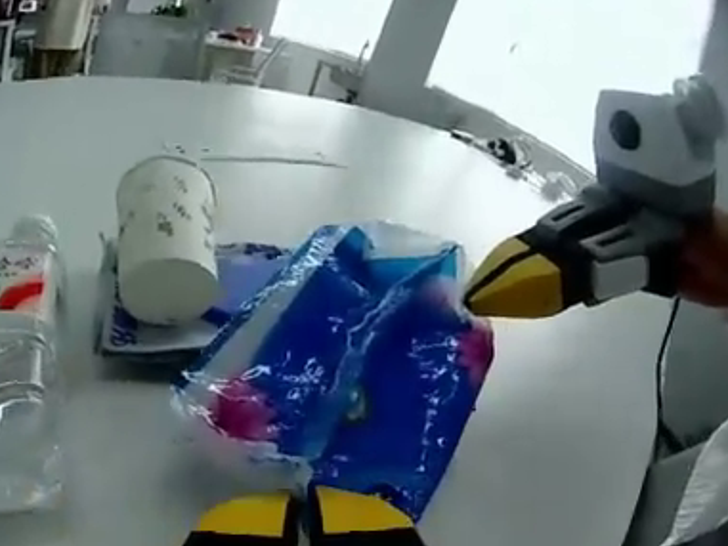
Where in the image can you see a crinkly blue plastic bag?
[341, 365]

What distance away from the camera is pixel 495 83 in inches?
96.83

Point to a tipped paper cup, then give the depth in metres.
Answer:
[165,235], 0.178 metres

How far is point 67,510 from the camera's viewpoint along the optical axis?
0.11 meters

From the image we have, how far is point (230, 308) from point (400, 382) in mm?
118

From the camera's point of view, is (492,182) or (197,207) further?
(492,182)

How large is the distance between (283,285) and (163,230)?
70 mm

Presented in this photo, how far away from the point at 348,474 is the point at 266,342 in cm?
5.8

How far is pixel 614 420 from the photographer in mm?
324

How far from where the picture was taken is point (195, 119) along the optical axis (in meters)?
0.60

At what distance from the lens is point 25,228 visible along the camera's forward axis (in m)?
0.17

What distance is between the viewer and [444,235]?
52.1 centimetres

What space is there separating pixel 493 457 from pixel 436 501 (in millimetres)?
61

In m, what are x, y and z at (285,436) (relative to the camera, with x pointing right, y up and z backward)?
(-0.025, -0.053, -0.121)

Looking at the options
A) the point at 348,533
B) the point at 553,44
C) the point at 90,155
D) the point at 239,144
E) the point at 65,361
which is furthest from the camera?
the point at 553,44

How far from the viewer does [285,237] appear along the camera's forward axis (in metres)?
0.36

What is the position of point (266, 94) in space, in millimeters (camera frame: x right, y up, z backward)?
(-246, 489, -993)

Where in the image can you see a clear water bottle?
(10, 365)

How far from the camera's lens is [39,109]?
45.7 cm

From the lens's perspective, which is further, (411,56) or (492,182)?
(411,56)
